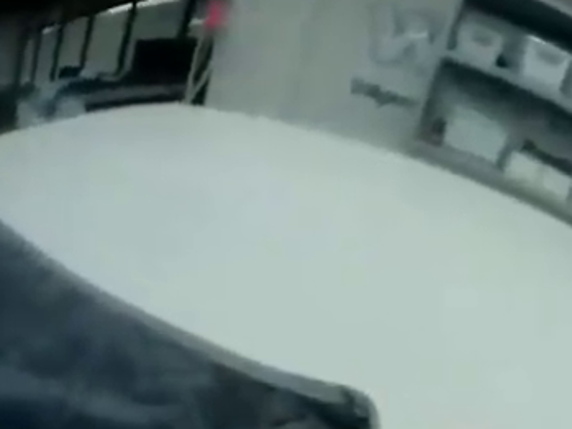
the point at (571, 117) vs the point at (408, 313) depth delta:
65 inches
range to the point at (569, 180):
68 inches
camera range to the point at (253, 262):
9 inches
larger camera distance the point at (399, 313) or the point at (223, 100):
the point at (223, 100)
the point at (453, 385) depth value:
6 inches
est. distance the point at (399, 313) to the point at (223, 100):
114 inches
